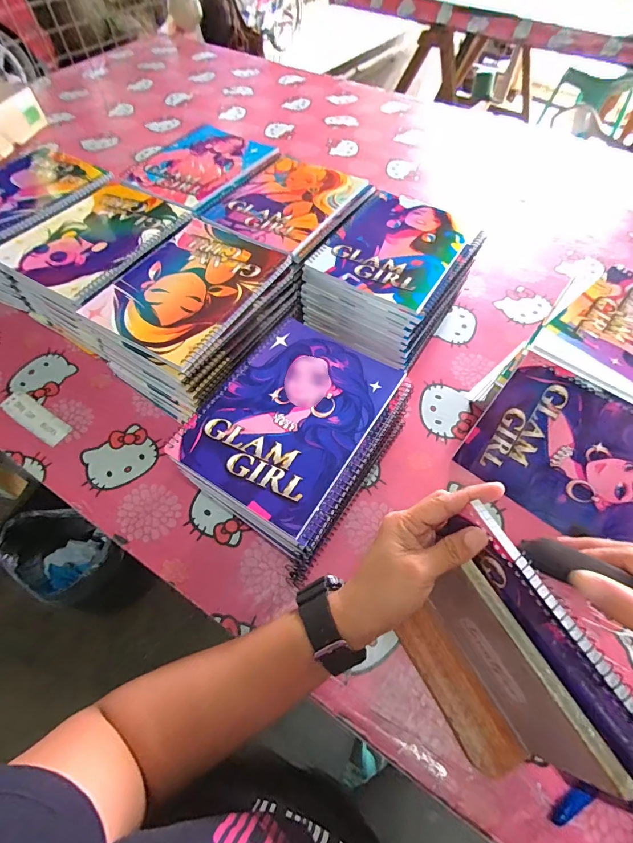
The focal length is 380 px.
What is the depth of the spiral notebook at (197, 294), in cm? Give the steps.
Edges: (79, 312), (290, 259)
Real size ~ 25.0 cm
Size in pixels = sqrt((290 - 79)**2 + (312 - 259)**2) = 218 px
Depth = focal length * real size / size in pixels = 380 * 25.0 / 218 = 43.6 cm
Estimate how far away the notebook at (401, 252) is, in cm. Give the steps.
Edges: (303, 277), (478, 232)
Real size ~ 22.7 cm
Size in pixels = sqrt((478 - 303)**2 + (277 - 232)**2) = 181 px
Depth = focal length * real size / size in pixels = 380 * 22.7 / 181 = 47.7 cm
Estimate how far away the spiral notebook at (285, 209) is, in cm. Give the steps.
Edges: (199, 217), (372, 186)
Real size ~ 24.3 cm
Size in pixels = sqrt((372 - 199)**2 + (217 - 186)**2) = 176 px
Depth = focal length * real size / size in pixels = 380 * 24.3 / 176 = 52.5 cm
